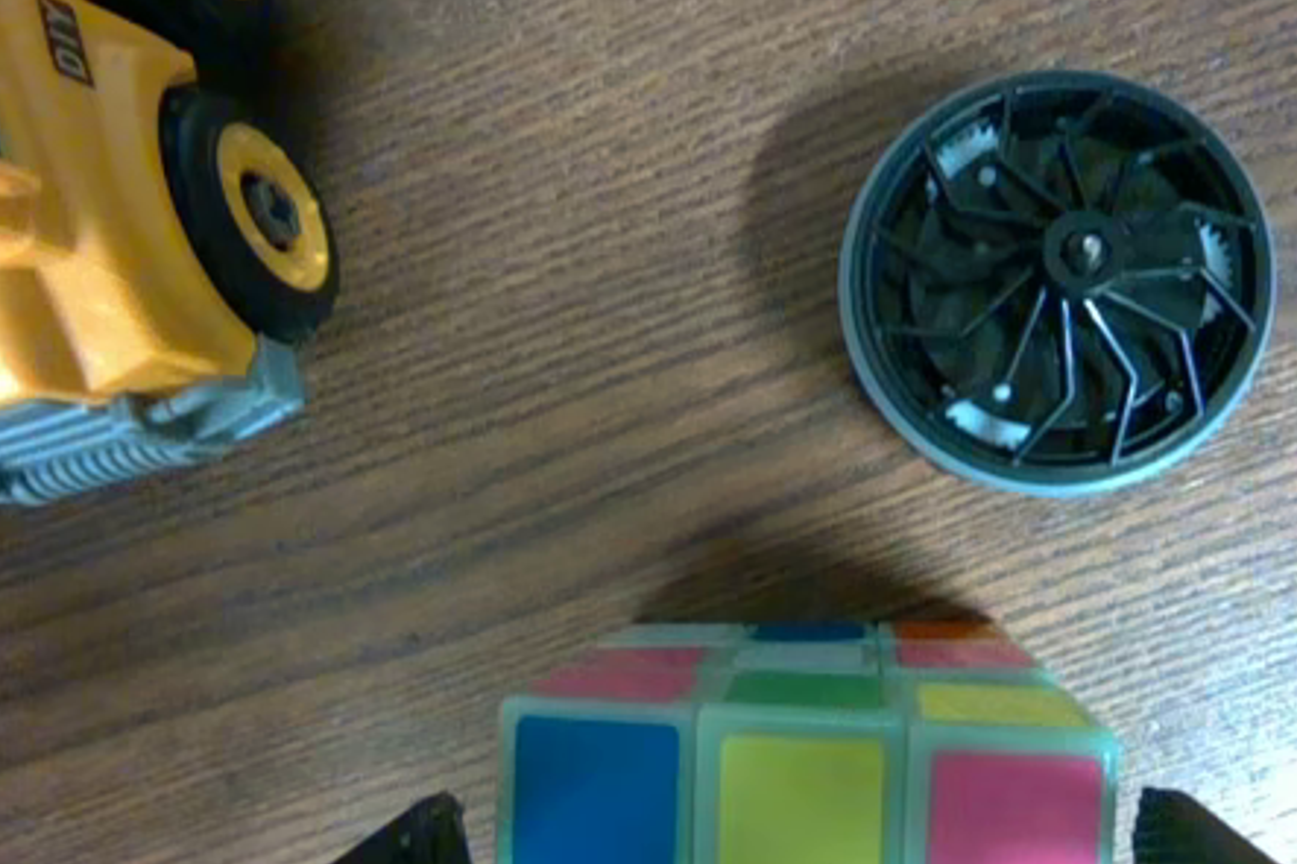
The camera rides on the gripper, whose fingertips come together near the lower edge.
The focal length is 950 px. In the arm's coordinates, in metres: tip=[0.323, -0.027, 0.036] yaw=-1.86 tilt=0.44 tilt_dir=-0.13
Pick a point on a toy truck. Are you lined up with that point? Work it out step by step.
Toy truck: at (92, 250)
Where the gripper would land: (774, 849)
Error right in the picture ≈ -0.076 m
Error up in the picture ≈ 0.061 m
Picture right, in the arm's axes = (cos(yaw), sin(yaw)) = (cos(-1.86), sin(-1.86)) = (-0.285, -0.958)
Picture up, in the arm's axes = (-sin(yaw), cos(yaw)) = (0.958, -0.285)
Move = error right * picture right + error up * picture up = -0.076 * (-0.285, -0.958) + 0.061 * (0.958, -0.285) = (0.080, 0.055) m
Target = tip + move = (0.323, -0.027) + (0.080, 0.055) = (0.403, 0.028) m
Distance to move = sqrt(0.080^2 + 0.055^2) = 0.097 m
Lined up (within 0.02 m)? 0.097 >= 0.02, so no
